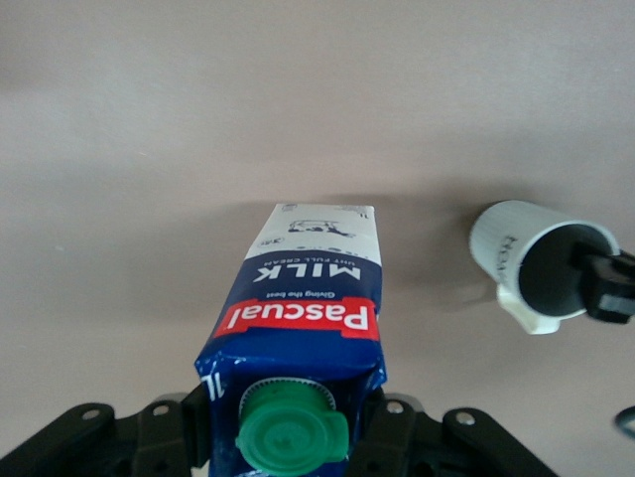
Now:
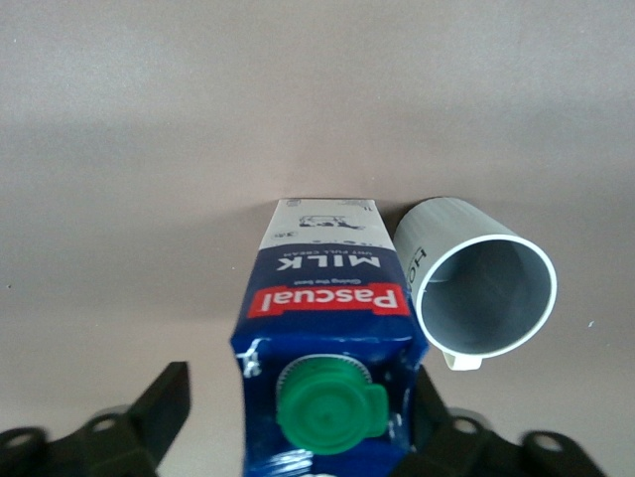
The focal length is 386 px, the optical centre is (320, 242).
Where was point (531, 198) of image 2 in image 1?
[581, 198]
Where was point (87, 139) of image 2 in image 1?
[233, 164]
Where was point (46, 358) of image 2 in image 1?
[177, 350]
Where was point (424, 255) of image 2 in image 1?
[515, 240]
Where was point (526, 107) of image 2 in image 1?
[575, 128]
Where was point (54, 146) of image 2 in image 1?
[206, 171]
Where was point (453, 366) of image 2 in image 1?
[535, 330]
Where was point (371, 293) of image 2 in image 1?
moved
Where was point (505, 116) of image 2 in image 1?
[559, 135]
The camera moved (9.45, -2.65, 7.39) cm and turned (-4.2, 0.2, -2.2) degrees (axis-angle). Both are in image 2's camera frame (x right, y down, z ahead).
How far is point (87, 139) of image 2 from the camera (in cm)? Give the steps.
Match in image 1: (233, 164)
Lens distortion: small
Corrected for the turn = (233, 164) rotated by (4.2, -0.2, 2.2) degrees = (234, 131)
Parallax in x = 234 - 87 = 147 px
Pixels from centre = 234 - 320 = -86 px
Depth = (focal length * move right - pixels from centre * move ahead) / parallax = (386 * 9.45 - (-86) * 7.39) / 147 = (3647.7 - (-635.54)) / 147 = 4283.24 / 147 = 29.1 cm
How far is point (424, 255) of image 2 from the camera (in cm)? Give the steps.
Match in image 1: (515, 240)
Lens distortion: small
Corrected for the turn = (515, 240) rotated by (4.2, -0.2, 2.2) degrees = (514, 219)
Parallax in x = 514 - 424 = 90 px
Pixels from centre = 514 - 320 = 194 px
Depth = (focal length * move right - pixels from centre * move ahead) / parallax = (386 * 9.45 - 194 * 7.39) / 90 = (3647.7 - 1433.66) / 90 = 2214.04 / 90 = 24.6 cm
